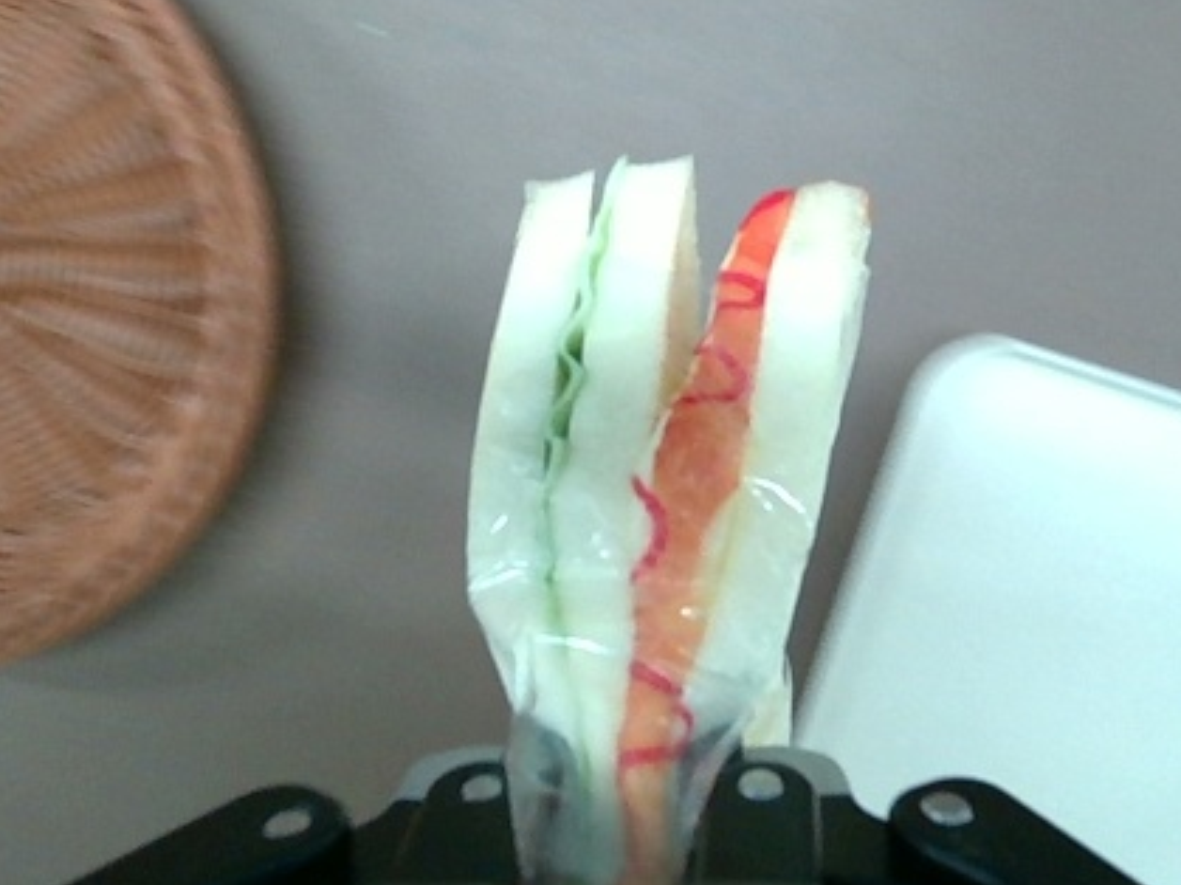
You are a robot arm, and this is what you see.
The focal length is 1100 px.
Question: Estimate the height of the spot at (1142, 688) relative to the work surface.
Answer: 0.0 inches.

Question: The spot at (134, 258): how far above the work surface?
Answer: 0.6 inches.

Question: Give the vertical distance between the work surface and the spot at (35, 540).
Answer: 0.6 inches.

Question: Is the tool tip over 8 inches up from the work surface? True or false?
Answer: True.

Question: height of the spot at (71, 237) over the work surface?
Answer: 0.6 inches.

